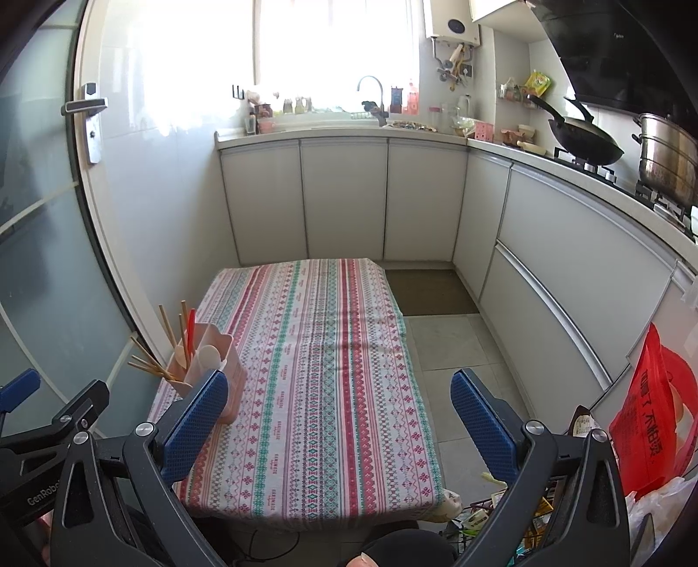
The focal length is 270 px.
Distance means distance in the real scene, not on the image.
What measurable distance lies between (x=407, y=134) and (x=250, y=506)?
4.441 ft

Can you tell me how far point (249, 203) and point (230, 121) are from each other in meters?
0.500

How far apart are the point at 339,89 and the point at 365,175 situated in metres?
0.812

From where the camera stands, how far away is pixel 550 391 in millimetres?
584

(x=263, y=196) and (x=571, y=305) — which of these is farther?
(x=263, y=196)

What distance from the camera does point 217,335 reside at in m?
0.506

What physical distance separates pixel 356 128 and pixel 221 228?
789mm

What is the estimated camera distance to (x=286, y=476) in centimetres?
38.0

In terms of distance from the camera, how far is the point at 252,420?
0.470 meters

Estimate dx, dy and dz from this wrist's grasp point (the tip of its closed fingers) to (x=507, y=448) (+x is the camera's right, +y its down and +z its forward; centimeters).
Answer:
(5.2, 1.3, -6.6)

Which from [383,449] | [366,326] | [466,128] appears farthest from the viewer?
[466,128]

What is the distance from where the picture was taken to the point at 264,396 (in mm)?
516

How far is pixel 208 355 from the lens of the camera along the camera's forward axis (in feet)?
1.433

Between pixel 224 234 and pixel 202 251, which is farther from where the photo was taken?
pixel 224 234

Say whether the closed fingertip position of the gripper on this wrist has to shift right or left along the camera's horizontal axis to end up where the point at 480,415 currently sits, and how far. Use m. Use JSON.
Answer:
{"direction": "right", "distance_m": 0.051}

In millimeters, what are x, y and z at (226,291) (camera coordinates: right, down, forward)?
(-376, -10, 823)

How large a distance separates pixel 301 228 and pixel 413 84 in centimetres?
122.8

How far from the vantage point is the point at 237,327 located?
689mm

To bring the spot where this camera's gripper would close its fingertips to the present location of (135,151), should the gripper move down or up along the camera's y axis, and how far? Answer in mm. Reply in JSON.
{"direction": "up", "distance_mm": 453}

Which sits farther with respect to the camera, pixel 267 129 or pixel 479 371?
pixel 267 129

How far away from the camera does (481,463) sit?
0.622m

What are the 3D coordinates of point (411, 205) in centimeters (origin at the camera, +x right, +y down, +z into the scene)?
(34.5, -44.0, 123.5)

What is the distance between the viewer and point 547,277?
631 mm

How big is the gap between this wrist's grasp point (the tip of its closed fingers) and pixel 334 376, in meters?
0.456

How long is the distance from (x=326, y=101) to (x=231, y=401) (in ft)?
5.709

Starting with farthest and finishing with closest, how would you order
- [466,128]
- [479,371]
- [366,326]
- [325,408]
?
[466,128], [479,371], [366,326], [325,408]

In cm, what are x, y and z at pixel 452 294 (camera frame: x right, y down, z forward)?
(57.8, -0.3, 130.9)
